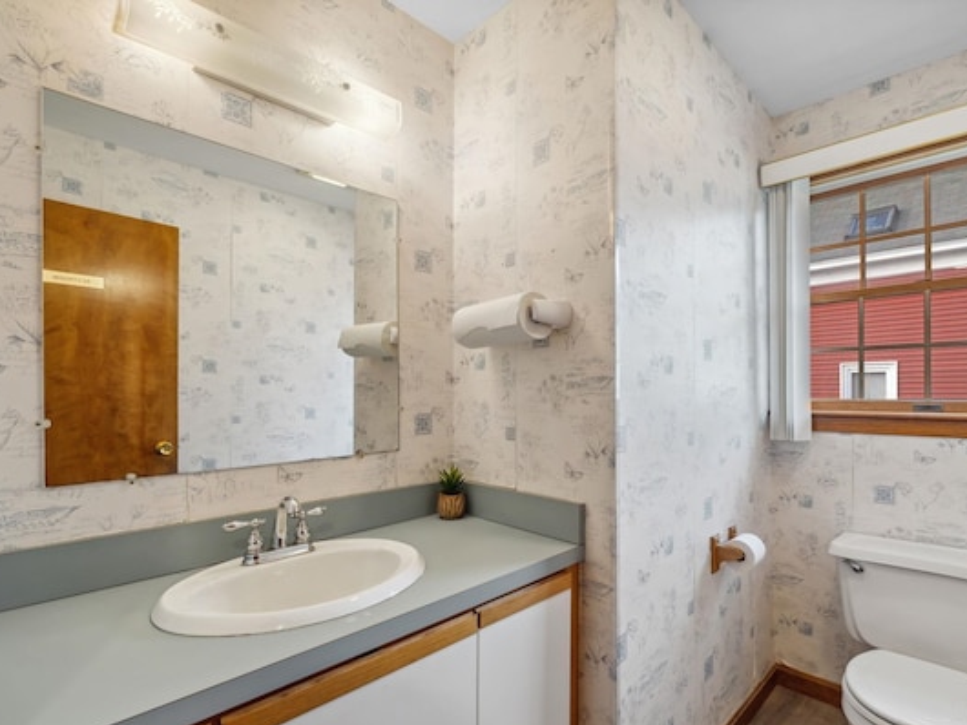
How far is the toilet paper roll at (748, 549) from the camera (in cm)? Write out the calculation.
Edge pixels: (738, 534), (759, 563)
Physical span ≈ 12.0 cm
Span in the image = √((759 - 738)² + (563 - 534)²) = 36 px
Focal length ≈ 490 px
Distance = focal length × physical span / span in the image = 490 × 12.0 / 36 = 163.3 cm
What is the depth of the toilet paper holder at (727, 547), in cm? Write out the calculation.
Edge pixels: (709, 567), (745, 552)
Physical span ≈ 13.1 cm
Span in the image = √((745 - 709)² + (567 - 552)²) = 39 px
Distance = focal length × physical span / span in the image = 490 × 13.1 / 39 = 164.6 cm
